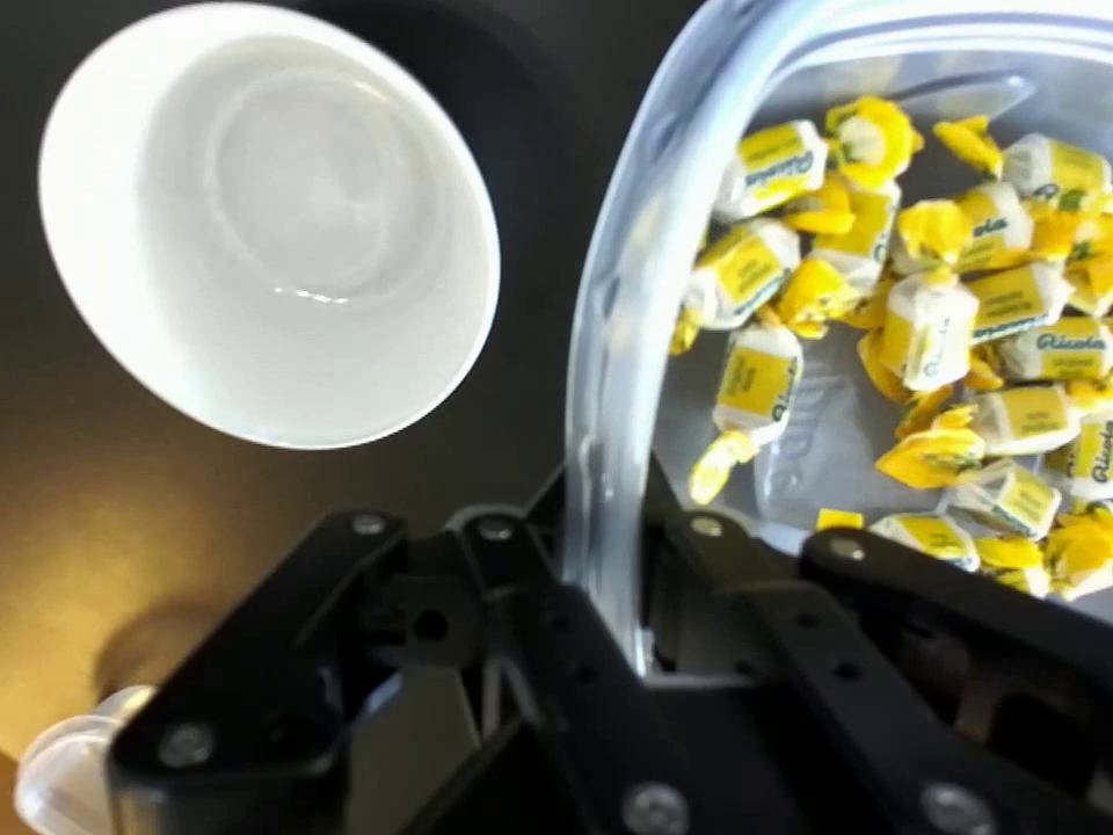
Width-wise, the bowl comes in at 0.169 metres.
